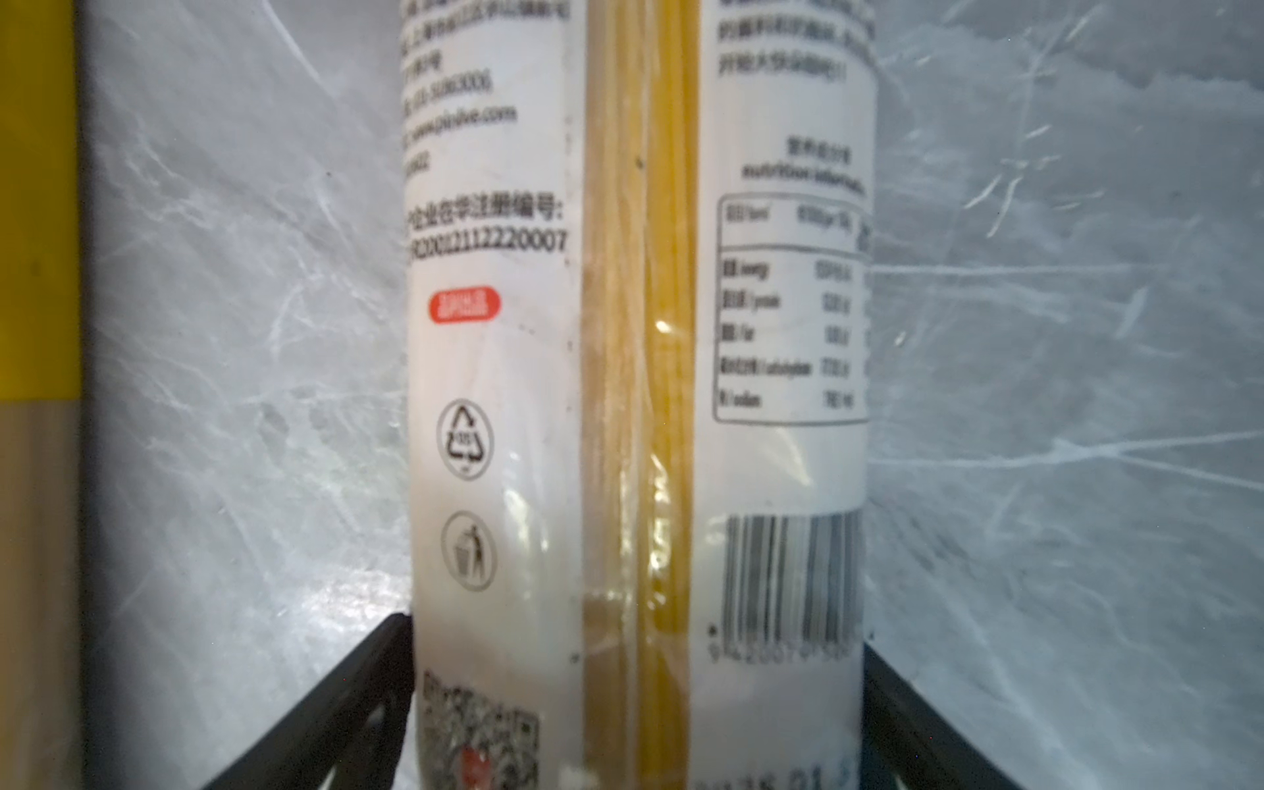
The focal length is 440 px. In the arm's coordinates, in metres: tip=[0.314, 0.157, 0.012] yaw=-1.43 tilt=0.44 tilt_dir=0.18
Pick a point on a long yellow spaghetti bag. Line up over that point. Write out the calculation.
Long yellow spaghetti bag: pixel (638, 146)
Going straight down, the gripper lands at: (621, 629)
Gap right in the picture ≈ 0.002 m
Gap up in the picture ≈ 0.084 m
Picture right, in the arm's axes = (cos(yaw), sin(yaw)) = (cos(-1.43), sin(-1.43)) = (0.140, -0.990)
Picture up, in the arm's axes = (-sin(yaw), cos(yaw)) = (0.990, 0.140)
Move = gap right * picture right + gap up * picture up = 0.002 * (0.140, -0.990) + 0.084 * (0.990, 0.140) = (0.083, 0.010) m
New position = tip + move = (0.314, 0.157) + (0.083, 0.010) = (0.397, 0.167) m
Length of the move = sqrt(0.083^2 + 0.010^2) = 0.084 m
Lined up before moving (within 0.02 m)? 0.084 >= 0.02, so no
